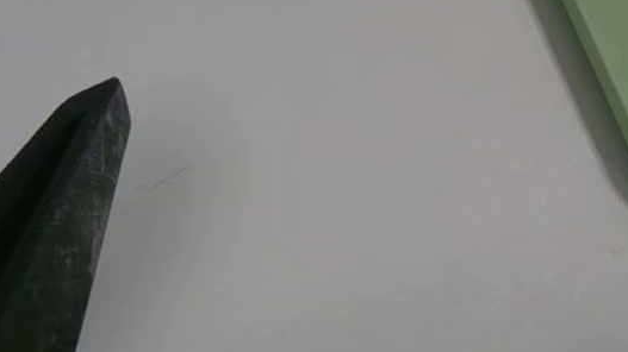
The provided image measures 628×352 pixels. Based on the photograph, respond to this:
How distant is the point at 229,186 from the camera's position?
0.25m

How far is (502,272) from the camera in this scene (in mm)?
257

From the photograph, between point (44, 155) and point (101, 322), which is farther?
point (101, 322)

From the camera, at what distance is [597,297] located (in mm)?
260

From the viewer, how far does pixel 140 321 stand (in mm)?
240

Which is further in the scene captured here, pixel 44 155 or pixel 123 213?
pixel 123 213

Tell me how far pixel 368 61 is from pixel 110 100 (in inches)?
6.07

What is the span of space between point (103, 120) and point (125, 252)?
0.14 meters

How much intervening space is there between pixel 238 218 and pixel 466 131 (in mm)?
83

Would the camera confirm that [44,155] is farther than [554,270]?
No

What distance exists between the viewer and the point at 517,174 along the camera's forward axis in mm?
262

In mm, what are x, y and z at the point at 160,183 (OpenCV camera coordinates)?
(-48, 2, 246)

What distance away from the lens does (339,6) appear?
261 millimetres

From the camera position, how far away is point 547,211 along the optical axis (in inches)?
10.31

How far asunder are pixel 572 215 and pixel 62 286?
20.6 centimetres

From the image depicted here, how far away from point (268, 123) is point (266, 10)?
0.127 feet

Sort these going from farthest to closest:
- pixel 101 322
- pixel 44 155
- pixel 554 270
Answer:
pixel 554 270, pixel 101 322, pixel 44 155

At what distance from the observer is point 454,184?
0.848 ft

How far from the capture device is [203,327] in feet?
0.79

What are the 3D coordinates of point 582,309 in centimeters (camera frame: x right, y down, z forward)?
(9.2, 4.5, 25.9)

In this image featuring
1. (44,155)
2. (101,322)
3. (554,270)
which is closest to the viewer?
(44,155)

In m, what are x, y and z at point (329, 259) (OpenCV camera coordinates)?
(0.005, 0.027, 0.250)

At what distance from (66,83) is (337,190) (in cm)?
9.3
